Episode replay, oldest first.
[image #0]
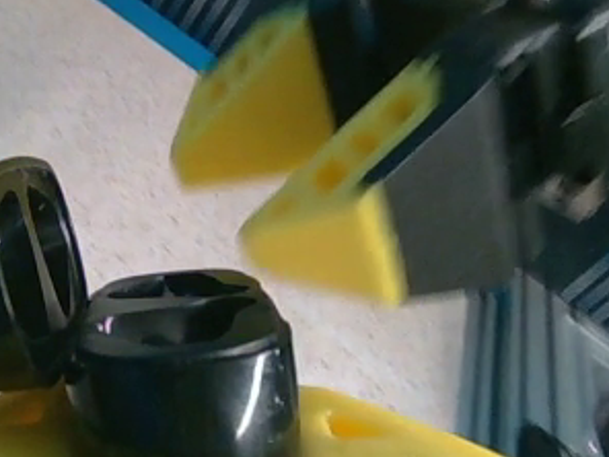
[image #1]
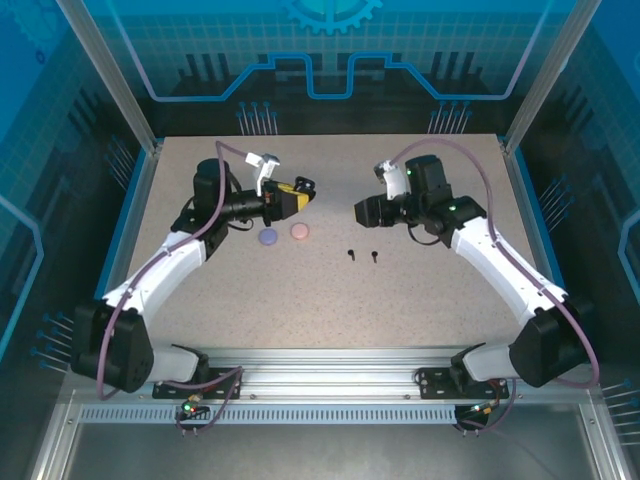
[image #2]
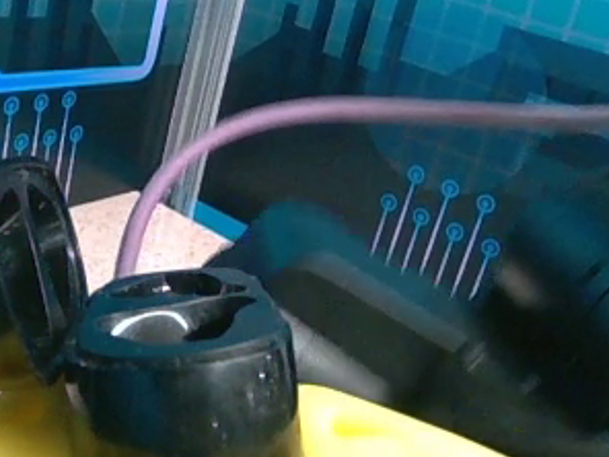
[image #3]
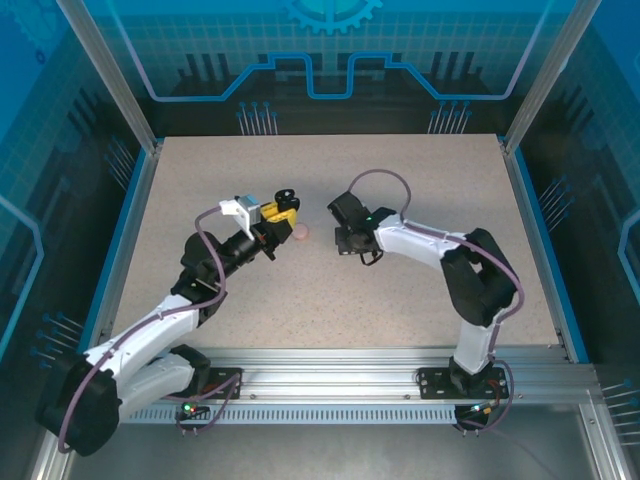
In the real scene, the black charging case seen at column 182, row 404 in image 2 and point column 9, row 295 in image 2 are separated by two centimetres, point to point.
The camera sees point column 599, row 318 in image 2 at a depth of twenty-one centimetres.
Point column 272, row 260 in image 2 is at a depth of twenty centimetres.
